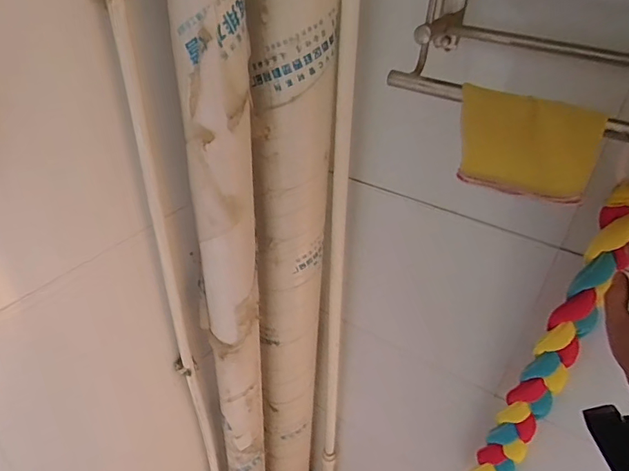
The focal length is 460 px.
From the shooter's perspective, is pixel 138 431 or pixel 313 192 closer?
pixel 313 192

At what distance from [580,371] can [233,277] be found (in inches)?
18.85

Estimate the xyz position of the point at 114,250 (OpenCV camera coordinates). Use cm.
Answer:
(-40.7, 3.1, 93.0)

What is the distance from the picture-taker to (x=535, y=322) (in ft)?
2.145

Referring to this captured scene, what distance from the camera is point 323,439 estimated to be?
3.522 ft

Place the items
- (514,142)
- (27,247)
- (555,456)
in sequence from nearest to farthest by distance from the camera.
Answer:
(514,142), (27,247), (555,456)

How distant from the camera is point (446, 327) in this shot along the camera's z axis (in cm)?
75.3

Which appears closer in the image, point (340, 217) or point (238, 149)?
point (238, 149)

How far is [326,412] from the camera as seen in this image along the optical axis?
1030 mm

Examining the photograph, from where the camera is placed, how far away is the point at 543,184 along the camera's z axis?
0.407 meters

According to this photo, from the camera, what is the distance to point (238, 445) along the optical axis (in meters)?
0.841

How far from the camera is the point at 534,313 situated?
650 millimetres

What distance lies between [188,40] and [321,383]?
0.752 meters

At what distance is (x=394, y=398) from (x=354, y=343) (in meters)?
0.150

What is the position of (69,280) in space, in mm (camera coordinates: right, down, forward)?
(-480, 89, 895)

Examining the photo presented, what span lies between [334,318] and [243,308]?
204 millimetres

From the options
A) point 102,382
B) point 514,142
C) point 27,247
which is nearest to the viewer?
point 514,142

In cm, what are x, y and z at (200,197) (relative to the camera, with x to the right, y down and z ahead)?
(-13.3, -4.4, 53.3)

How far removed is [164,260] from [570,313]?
511 millimetres

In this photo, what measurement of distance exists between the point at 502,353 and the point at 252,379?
40.3cm

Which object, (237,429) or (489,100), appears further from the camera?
(237,429)

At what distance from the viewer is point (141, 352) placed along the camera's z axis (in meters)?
0.934

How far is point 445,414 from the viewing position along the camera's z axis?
0.860 metres
